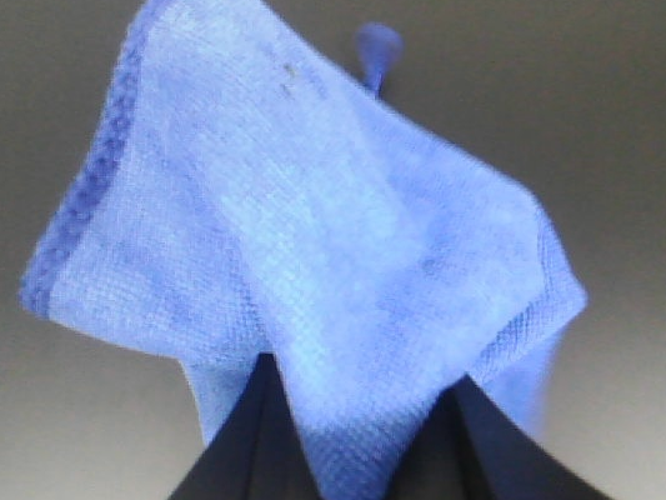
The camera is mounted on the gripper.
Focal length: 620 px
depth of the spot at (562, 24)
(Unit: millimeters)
The camera is 241 mm from the spot at (562, 24).
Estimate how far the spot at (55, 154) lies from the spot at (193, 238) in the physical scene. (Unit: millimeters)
I'd say 151 mm.
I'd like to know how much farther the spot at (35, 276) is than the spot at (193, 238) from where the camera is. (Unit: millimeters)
Approximately 31 mm.
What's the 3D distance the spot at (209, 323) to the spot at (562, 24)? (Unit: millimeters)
Straight line: 203 mm.
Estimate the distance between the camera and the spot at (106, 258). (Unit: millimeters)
I'd estimate 119 mm.
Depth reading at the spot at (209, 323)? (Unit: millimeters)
It's 107 mm away.
